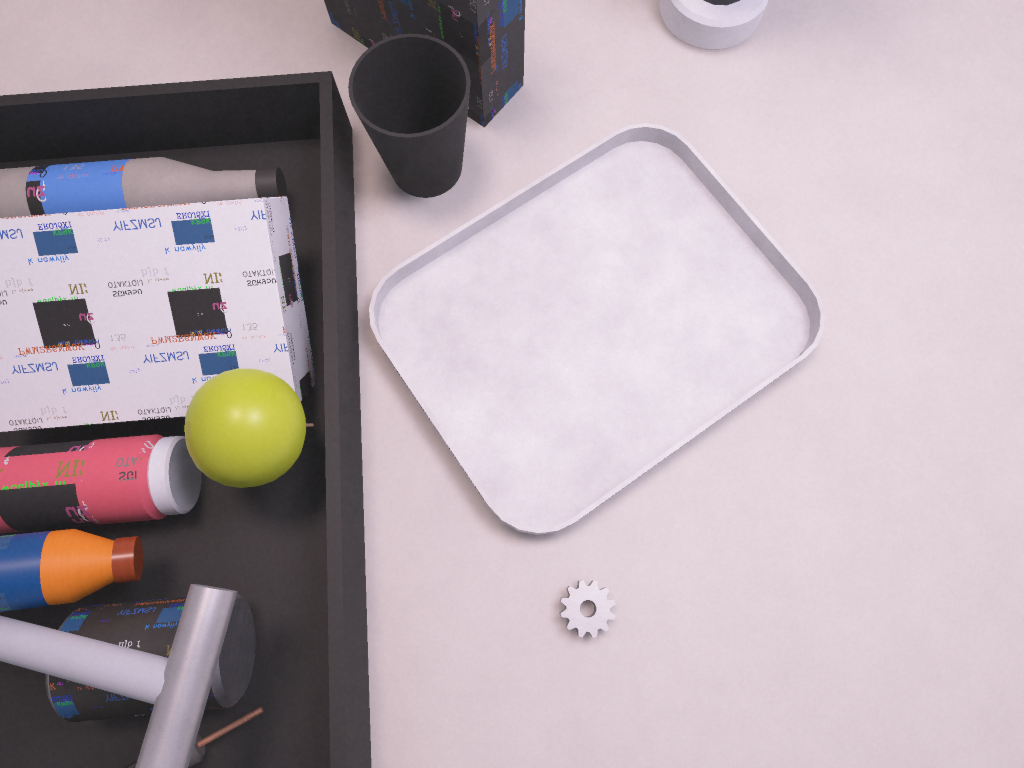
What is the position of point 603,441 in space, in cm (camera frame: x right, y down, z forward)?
(7.3, 4.6, 55.4)

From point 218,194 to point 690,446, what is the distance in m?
0.432

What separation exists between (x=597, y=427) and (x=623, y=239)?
0.168m

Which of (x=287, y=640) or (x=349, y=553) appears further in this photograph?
(x=287, y=640)

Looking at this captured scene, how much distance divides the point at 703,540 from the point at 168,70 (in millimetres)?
635

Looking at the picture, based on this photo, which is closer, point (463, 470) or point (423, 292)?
point (463, 470)

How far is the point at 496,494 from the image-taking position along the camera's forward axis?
543mm

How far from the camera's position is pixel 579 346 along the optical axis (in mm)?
575

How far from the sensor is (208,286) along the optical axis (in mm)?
480

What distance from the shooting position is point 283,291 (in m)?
0.496

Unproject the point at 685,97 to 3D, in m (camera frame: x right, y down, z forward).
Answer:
(0.160, -0.264, 0.642)

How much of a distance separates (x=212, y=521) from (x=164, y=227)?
22.2cm

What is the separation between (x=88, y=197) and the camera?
549 mm

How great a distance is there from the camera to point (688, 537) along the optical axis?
53.7 centimetres

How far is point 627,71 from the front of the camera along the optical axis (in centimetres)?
65.0

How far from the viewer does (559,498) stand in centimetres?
54.2
